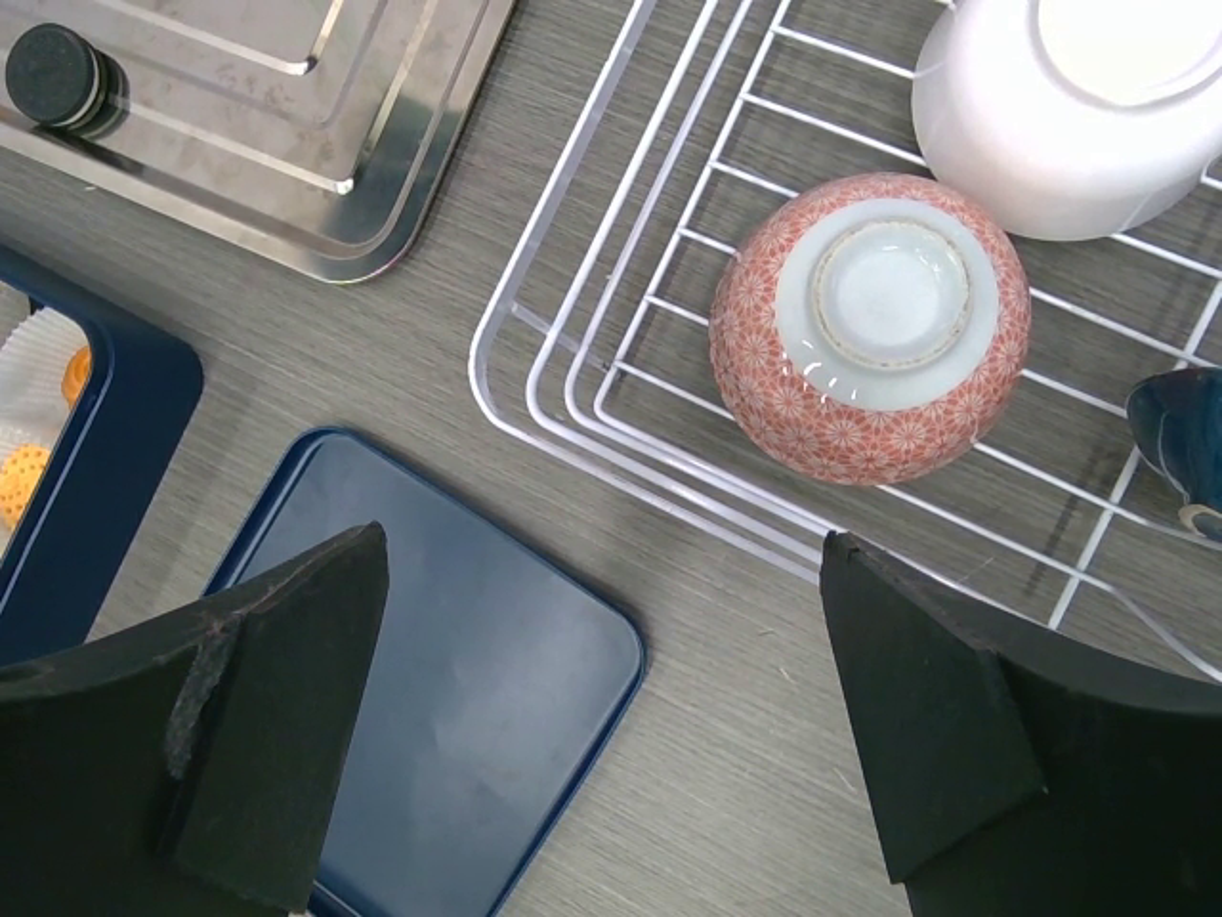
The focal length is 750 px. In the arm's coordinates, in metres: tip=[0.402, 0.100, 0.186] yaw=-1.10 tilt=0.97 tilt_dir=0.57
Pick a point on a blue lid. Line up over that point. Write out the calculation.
Blue lid: at (506, 673)
Where the gripper would land: (660, 534)
Gap right in the picture ≈ -0.066 m
Gap up in the picture ≈ -0.061 m
Picture right, in the arm's axes = (cos(yaw), sin(yaw)) = (cos(-1.10), sin(-1.10)) = (0.454, -0.891)
Picture up, in the arm's axes = (-sin(yaw), cos(yaw)) = (0.891, 0.454)
Move = gap right · picture right + gap up · picture up = -0.066 · (0.454, -0.891) + (-0.061) · (0.891, 0.454) = (-0.084, 0.031) m
New position = tip + move = (0.402, 0.100) + (-0.084, 0.031) = (0.318, 0.131) m
Length of the move = √((-0.084)² + 0.031²) = 0.090 m
Lined up already (within 0.02 m)? 0.090 ≥ 0.02, so no
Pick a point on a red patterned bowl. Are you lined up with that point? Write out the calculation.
Red patterned bowl: at (871, 323)
Where the gripper would land: (660, 534)
Gap right in the picture ≈ 0.072 m
Gap up in the picture ≈ 0.067 m
Picture right, in the arm's axes = (cos(yaw), sin(yaw)) = (cos(-1.10), sin(-1.10)) = (0.454, -0.891)
Picture up, in the arm's axes = (-sin(yaw), cos(yaw)) = (0.891, 0.454)
Move = gap right · picture right + gap up · picture up = 0.072 · (0.454, -0.891) + 0.067 · (0.891, 0.454) = (0.092, -0.034) m
New position = tip + move = (0.402, 0.100) + (0.092, -0.034) = (0.494, 0.066) m
Length of the move = √(0.092² + (-0.034)²) = 0.098 m
Lined up (within 0.02 m)? 0.098 ≥ 0.02, so no
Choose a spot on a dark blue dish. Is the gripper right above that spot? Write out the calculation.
Dark blue dish: at (1173, 409)
Where the gripper would land: (660, 534)
Gap right in the picture ≈ 0.151 m
Gap up in the picture ≈ 0.037 m
Picture right, in the arm's axes = (cos(yaw), sin(yaw)) = (cos(-1.10), sin(-1.10)) = (0.454, -0.891)
Picture up, in the arm's axes = (-sin(yaw), cos(yaw)) = (0.891, 0.454)
Move = gap right · picture right + gap up · picture up = 0.151 · (0.454, -0.891) + 0.037 · (0.891, 0.454) = (0.102, -0.118) m
New position = tip + move = (0.402, 0.100) + (0.102, -0.118) = (0.504, -0.018) m
Length of the move = √(0.102² + (-0.118)²) = 0.156 m
Lined up (within 0.02 m)? 0.156 ≥ 0.02, so no
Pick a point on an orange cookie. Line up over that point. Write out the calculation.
Orange cookie: at (23, 469)
Where the gripper would land: (660, 534)
Gap right in the picture ≈ -0.293 m
Gap up in the picture ≈ 0.027 m
Picture right, in the arm's axes = (cos(yaw), sin(yaw)) = (cos(-1.10), sin(-1.10)) = (0.454, -0.891)
Picture up, in the arm's axes = (-sin(yaw), cos(yaw)) = (0.891, 0.454)
Move = gap right · picture right + gap up · picture up = -0.293 · (0.454, -0.891) + 0.027 · (0.891, 0.454) = (-0.109, 0.273) m
New position = tip + move = (0.402, 0.100) + (-0.109, 0.273) = (0.293, 0.373) m
Length of the move = √((-0.109)² + 0.273²) = 0.294 m
Lined up already (within 0.02 m)? 0.294 ≥ 0.02, so no
